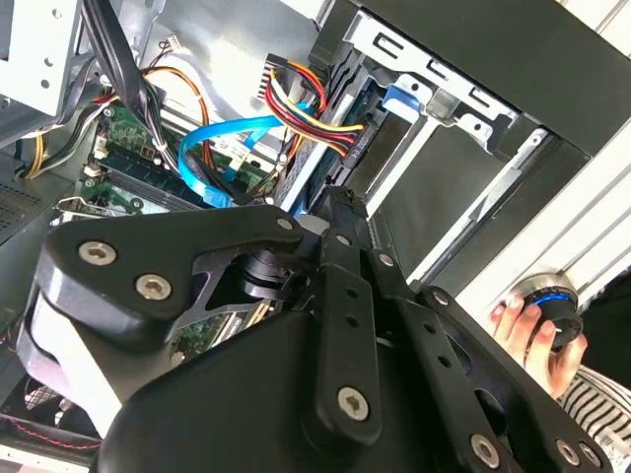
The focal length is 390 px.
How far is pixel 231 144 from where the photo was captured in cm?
29.0

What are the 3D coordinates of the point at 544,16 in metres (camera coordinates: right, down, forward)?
(0.086, -0.081, 0.143)

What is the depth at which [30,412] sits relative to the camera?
0.321 meters

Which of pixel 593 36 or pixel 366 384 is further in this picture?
pixel 593 36

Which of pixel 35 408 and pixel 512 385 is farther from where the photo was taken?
pixel 35 408

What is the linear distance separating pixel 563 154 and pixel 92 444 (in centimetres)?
39.5

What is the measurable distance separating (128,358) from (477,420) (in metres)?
0.064

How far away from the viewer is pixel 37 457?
314 mm

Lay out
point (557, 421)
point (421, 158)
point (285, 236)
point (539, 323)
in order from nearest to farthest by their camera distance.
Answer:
point (557, 421), point (285, 236), point (421, 158), point (539, 323)

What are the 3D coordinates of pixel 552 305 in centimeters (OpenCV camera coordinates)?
(25.2, 7.5, 40.9)

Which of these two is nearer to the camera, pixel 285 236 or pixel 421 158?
pixel 285 236

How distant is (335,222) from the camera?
0.140 m

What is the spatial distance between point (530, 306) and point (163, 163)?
397mm

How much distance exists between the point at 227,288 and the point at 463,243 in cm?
13.6

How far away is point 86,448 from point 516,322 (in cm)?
42.8

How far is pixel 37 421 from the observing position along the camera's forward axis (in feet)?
1.044

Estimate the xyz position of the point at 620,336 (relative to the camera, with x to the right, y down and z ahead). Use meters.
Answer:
(0.507, 0.168, 0.638)

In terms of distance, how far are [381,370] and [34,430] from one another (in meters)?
0.356

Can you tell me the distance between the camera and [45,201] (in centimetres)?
32.8

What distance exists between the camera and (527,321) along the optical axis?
16.15 inches

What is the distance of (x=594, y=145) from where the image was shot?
168 millimetres

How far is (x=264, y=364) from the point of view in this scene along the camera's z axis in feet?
0.231

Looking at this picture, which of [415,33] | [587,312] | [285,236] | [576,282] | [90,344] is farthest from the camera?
[587,312]
